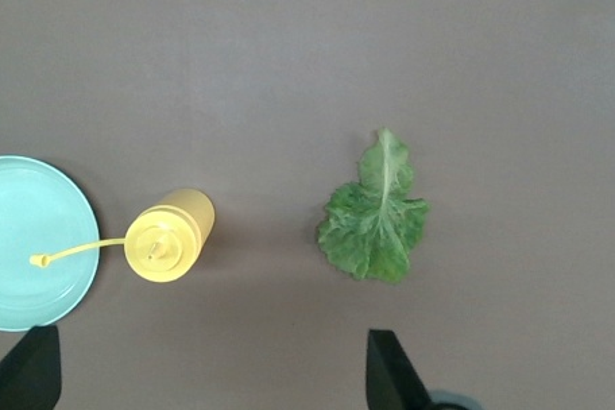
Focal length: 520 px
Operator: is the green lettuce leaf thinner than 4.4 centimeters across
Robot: No.
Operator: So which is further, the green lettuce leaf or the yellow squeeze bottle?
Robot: The green lettuce leaf.
